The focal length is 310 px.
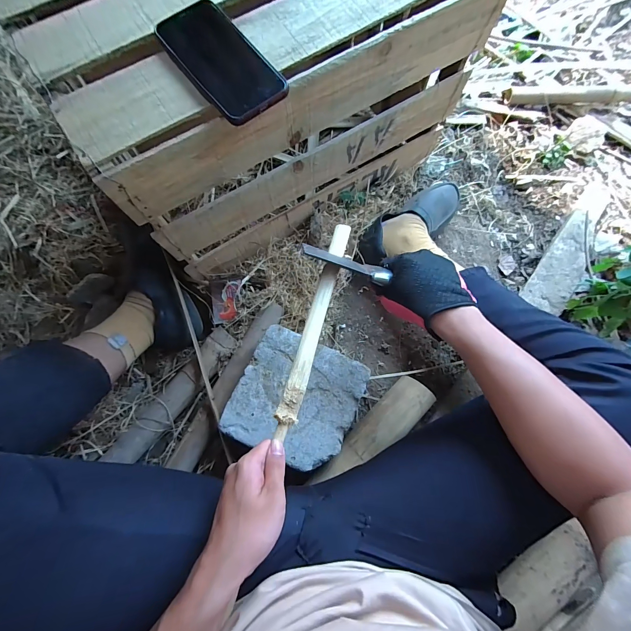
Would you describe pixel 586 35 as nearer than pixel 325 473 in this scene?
No

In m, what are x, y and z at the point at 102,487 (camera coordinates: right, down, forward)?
(-0.210, 0.169, 0.305)

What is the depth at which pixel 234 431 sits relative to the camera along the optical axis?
482 millimetres

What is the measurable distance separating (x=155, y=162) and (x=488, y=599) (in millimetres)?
607

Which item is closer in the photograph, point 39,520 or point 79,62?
point 39,520

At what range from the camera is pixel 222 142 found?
1.224ft

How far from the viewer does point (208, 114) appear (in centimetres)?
34.1

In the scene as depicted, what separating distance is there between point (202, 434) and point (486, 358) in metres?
0.470

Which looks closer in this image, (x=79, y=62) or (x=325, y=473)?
(x=79, y=62)

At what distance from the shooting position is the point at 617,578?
0.734ft

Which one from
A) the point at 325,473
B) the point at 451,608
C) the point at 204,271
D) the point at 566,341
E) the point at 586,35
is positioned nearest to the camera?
the point at 451,608

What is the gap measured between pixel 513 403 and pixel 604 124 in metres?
0.818

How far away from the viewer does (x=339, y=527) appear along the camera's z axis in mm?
351

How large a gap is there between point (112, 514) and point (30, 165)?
2.679ft

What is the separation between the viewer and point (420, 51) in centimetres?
42.8

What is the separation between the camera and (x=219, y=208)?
47.7cm

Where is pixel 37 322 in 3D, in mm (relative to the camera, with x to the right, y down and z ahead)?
(-591, 15, 657)

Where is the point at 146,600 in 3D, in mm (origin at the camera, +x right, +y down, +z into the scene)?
(-160, 269, 292)

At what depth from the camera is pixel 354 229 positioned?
2.039 ft

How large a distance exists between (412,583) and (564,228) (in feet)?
2.362

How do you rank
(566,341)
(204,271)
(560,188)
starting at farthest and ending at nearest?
(560,188)
(204,271)
(566,341)

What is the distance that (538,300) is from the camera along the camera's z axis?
621 mm

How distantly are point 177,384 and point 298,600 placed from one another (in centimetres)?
39.5
